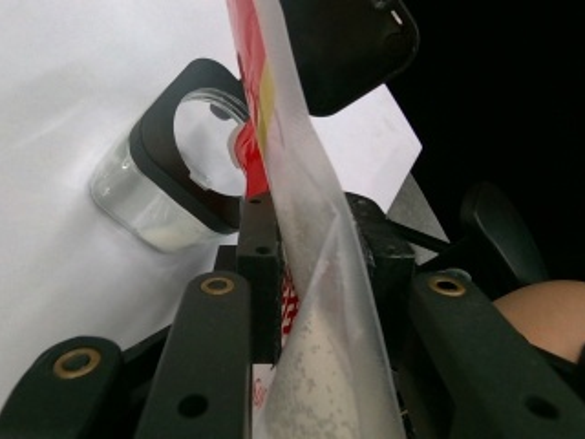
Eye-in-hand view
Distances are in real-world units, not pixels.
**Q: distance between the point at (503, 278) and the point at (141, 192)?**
40.0 centimeters

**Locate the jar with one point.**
(152, 196)

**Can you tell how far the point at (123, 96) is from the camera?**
25.1 centimeters

